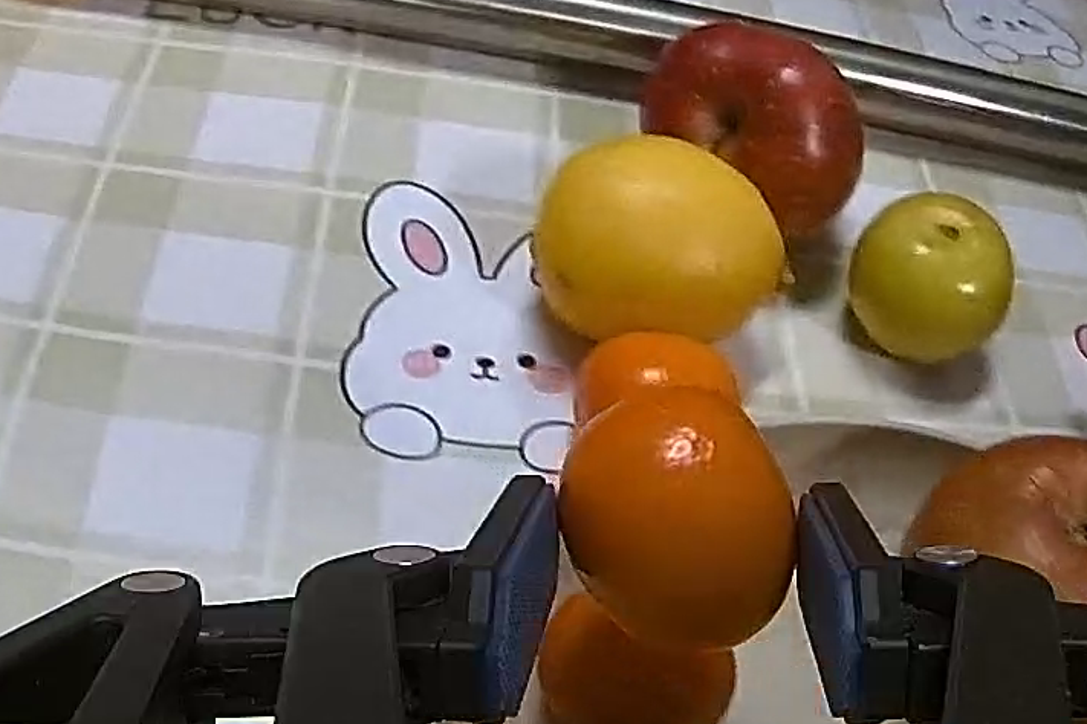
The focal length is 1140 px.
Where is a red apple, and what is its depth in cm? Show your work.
Location: (756, 119)
Edges: (670, 42), (855, 187)
Size in pixels = √((855 - 670)² + (187 - 42)²) = 235 px
True size ≈ 6.6 cm
Depth = focal length · true size / size in pixels = 1140 · 6.6 / 235 = 32.0 cm
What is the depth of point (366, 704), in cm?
7.8
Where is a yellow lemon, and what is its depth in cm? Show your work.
Location: (656, 237)
Edges: (531, 240), (781, 236)
Size in pixels = √((781 - 531)² + (240 - 236)²) = 250 px
True size ≈ 6.1 cm
Depth = focal length · true size / size in pixels = 1140 · 6.1 / 250 = 27.8 cm
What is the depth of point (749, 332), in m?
0.315
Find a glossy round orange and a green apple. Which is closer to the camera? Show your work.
Glossy round orange: pixel (679, 520), depth ≈ 13.8 cm
Green apple: pixel (931, 275), depth ≈ 29.9 cm
Comparison: 13.8 < 29.9
Answer: glossy round orange
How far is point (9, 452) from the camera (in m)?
0.222
